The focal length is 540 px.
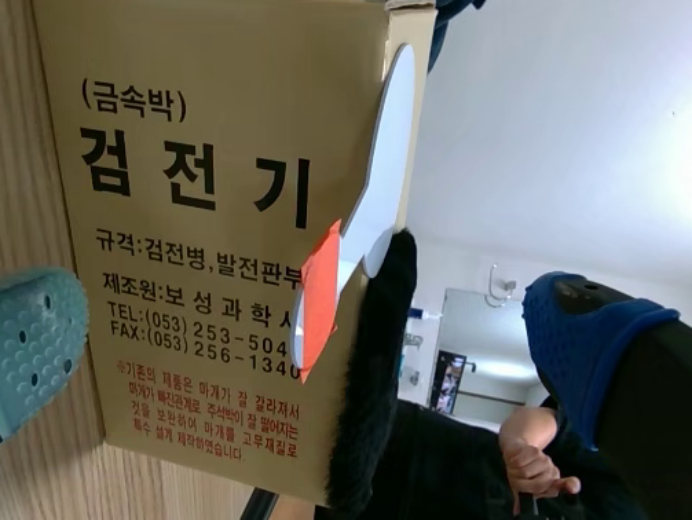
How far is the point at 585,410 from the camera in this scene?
0.306ft

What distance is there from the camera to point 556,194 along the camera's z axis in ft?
6.90

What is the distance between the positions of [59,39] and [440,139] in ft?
6.18

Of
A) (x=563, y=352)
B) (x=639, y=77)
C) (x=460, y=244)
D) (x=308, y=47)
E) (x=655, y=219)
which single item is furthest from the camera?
(x=460, y=244)

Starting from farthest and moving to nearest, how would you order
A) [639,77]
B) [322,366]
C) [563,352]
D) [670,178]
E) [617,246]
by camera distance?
1. [617,246]
2. [670,178]
3. [639,77]
4. [322,366]
5. [563,352]

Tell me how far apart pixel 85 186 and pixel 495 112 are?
1714mm

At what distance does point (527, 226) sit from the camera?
2418 millimetres

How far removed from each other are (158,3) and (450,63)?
1.56 meters

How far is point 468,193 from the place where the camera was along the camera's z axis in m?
2.27

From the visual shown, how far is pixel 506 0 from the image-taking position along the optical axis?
51.93 inches

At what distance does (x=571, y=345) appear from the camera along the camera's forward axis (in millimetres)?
97

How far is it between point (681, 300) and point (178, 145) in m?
3.01

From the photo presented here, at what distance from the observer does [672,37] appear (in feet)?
4.24

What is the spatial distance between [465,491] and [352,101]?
97.5 cm

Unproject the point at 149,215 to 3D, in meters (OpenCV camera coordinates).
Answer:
(-0.062, -0.014, 0.171)

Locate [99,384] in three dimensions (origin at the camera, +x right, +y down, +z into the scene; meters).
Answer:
(-0.097, 0.049, 0.211)

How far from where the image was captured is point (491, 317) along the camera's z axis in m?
2.86

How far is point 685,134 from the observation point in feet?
5.22

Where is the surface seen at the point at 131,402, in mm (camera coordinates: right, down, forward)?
(-84, 56, 209)

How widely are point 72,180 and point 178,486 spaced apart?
0.21 m

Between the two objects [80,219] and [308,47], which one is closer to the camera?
[308,47]

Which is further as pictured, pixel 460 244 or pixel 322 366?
pixel 460 244
